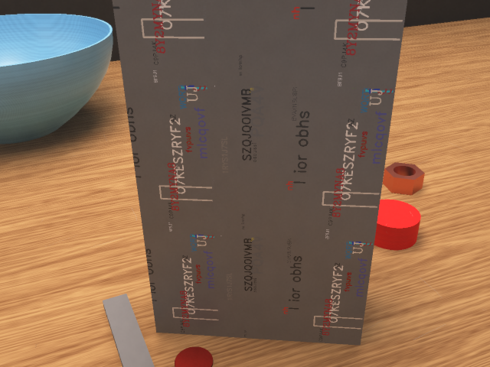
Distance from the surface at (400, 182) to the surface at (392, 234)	3.6 in
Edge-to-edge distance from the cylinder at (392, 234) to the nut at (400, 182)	1.9 in
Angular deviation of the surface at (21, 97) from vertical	24 degrees
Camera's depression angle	30 degrees
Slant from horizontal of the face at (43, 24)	83 degrees
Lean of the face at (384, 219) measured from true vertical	90 degrees
